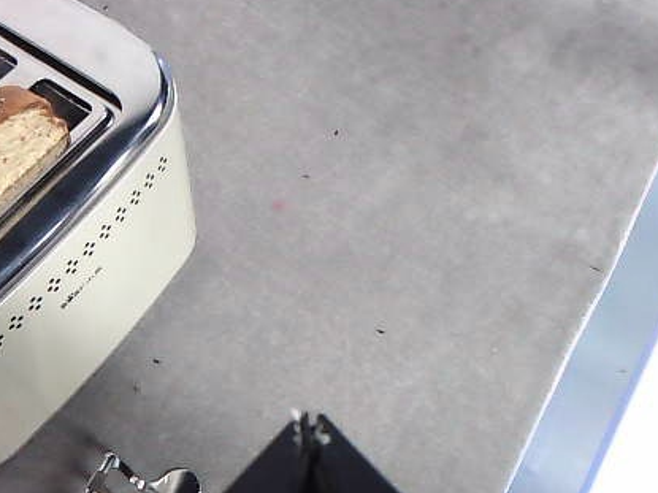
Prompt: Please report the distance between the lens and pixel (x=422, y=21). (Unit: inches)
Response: 27.6 inches.

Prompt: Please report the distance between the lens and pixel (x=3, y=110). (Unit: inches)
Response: 12.3 inches.

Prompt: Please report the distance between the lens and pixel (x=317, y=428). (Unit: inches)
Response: 4.9 inches.

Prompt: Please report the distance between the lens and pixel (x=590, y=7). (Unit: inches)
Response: 28.5 inches.

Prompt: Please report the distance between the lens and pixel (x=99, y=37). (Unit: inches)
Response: 16.5 inches.

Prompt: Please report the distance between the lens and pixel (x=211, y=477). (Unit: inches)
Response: 18.7 inches.

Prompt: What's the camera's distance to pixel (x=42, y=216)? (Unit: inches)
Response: 14.0 inches.

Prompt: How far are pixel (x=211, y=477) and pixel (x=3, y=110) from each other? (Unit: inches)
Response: 10.9 inches.

